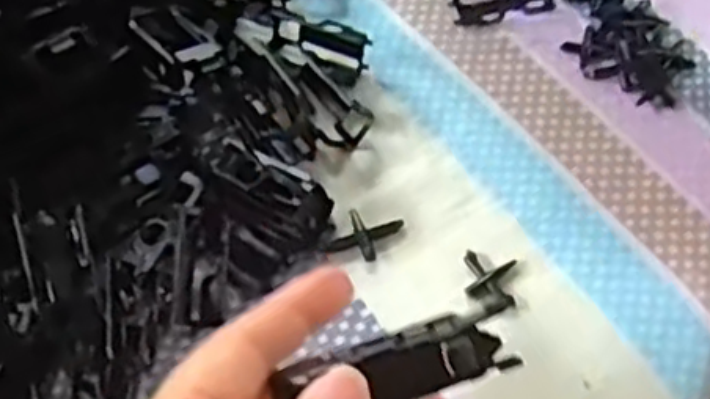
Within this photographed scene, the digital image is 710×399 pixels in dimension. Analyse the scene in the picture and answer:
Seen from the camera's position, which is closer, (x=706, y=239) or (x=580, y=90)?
(x=706, y=239)

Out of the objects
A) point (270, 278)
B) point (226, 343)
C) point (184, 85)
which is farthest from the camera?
point (184, 85)

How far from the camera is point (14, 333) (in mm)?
296

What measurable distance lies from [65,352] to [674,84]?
230 mm

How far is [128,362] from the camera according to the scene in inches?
11.97

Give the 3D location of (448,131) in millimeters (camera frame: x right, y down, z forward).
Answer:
(34, -25, 346)

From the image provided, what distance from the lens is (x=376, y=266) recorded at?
1.053 ft

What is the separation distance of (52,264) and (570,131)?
0.180 metres

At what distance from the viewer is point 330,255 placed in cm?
32.3

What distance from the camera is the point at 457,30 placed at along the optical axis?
37.0 cm

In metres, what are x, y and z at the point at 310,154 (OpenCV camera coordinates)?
(-0.015, -0.016, 0.346)

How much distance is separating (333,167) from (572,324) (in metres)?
0.101

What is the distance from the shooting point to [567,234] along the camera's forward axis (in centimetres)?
31.8

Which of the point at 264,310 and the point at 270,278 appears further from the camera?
the point at 270,278

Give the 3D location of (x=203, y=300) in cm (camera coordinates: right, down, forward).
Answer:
(-4.8, 3.3, 31.5)

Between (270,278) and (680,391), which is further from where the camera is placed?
(270,278)

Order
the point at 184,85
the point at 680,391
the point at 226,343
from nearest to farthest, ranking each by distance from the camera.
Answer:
1. the point at 226,343
2. the point at 680,391
3. the point at 184,85

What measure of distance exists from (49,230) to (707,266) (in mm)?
212

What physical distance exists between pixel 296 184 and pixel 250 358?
7.8cm

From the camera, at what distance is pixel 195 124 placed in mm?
348

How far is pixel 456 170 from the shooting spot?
0.336 meters

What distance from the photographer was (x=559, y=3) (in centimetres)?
37.3
